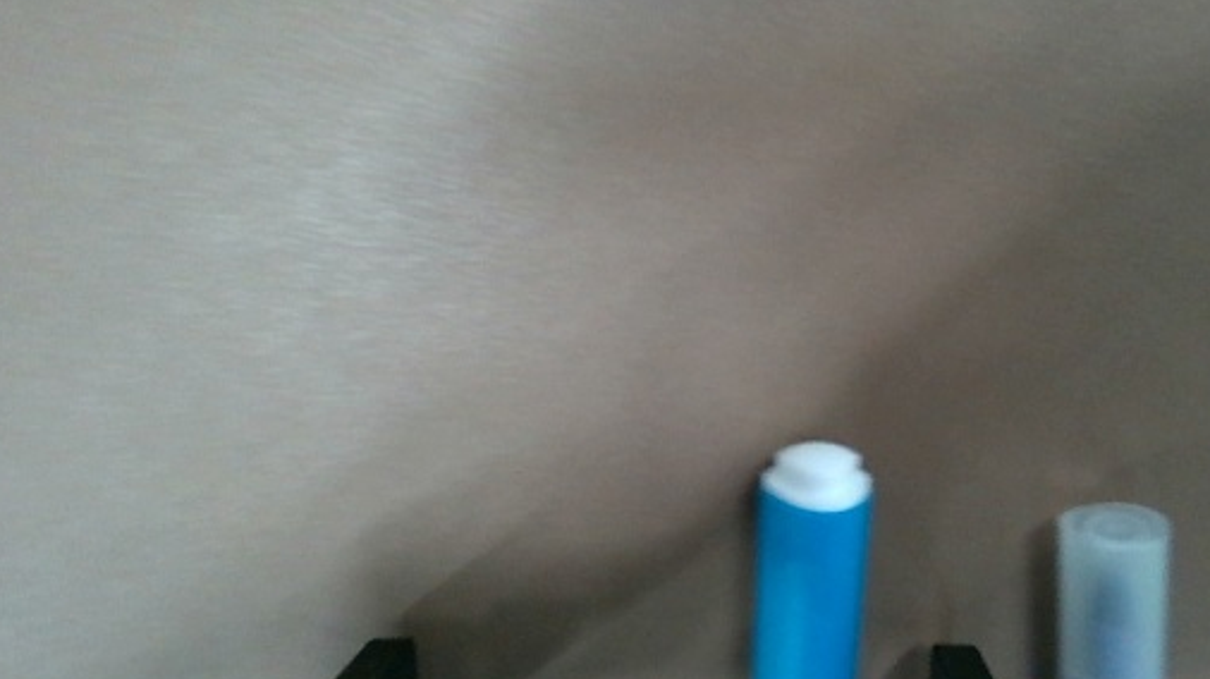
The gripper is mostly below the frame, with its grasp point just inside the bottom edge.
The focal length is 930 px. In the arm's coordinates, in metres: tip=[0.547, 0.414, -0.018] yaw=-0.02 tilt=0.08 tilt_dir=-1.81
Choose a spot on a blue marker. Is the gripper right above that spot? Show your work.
Blue marker: at (816, 486)
Spot straight below the gripper: (684, 670)
Error right in the image ≈ 0.022 m
Error up in the image ≈ 0.043 m
Image right, in the arm's axes = (cos(yaw), sin(yaw)) = (cos(-0.02), sin(-0.02)) = (1.000, -0.020)
Image up, in the arm's axes = (-sin(yaw), cos(yaw)) = (0.020, 1.000)
Move = error right × image right + error up × image up = 0.022 × (1.000, -0.020) + 0.043 × (0.020, 1.000) = (0.023, 0.043) m
Goal = tip + move = (0.547, 0.414) + (0.023, 0.043) = (0.570, 0.457) m
Distance to move = √(0.023² + 0.043²) = 0.049 m
Lined up (within 0.02 m)? 0.049 ≥ 0.02, so no
